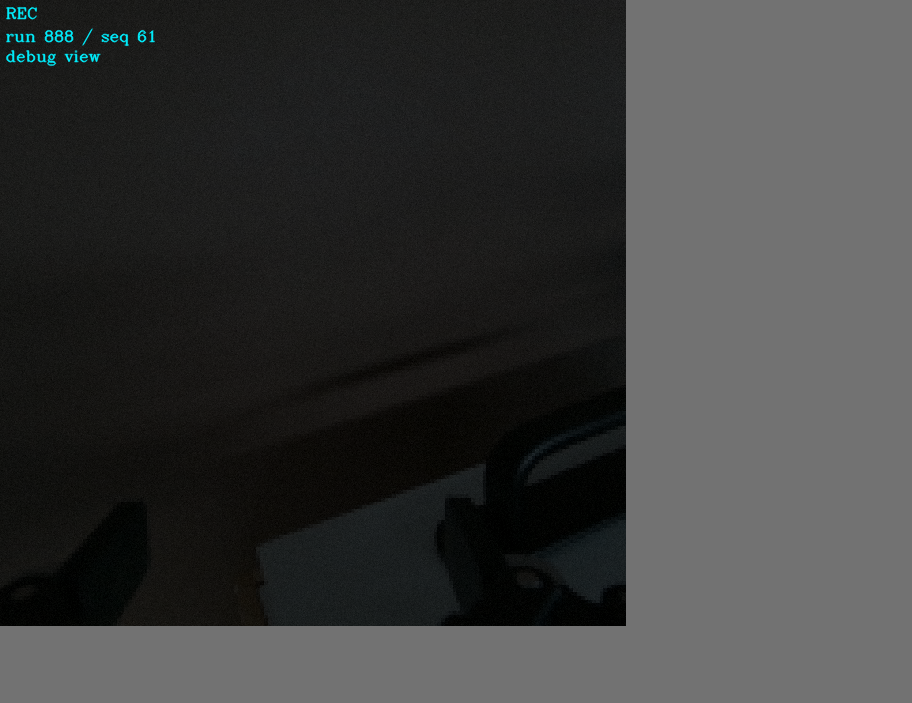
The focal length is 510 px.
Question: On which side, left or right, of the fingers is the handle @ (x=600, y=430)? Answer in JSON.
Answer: {"result": "right"}

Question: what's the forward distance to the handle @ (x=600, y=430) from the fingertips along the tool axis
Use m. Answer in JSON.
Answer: {"result_m": 0.005}

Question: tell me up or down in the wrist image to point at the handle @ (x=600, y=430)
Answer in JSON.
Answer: {"result": "up"}

